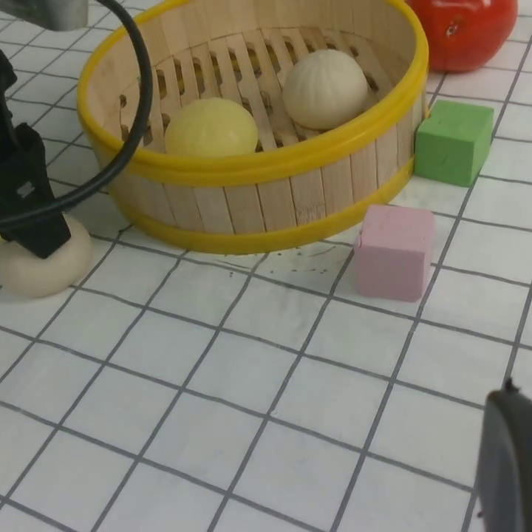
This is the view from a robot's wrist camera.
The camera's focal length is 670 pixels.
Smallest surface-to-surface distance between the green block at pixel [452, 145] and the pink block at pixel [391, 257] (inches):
2.5
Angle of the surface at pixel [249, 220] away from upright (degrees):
1
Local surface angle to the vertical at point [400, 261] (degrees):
5
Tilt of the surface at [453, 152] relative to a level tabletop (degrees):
87
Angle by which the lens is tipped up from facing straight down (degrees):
45
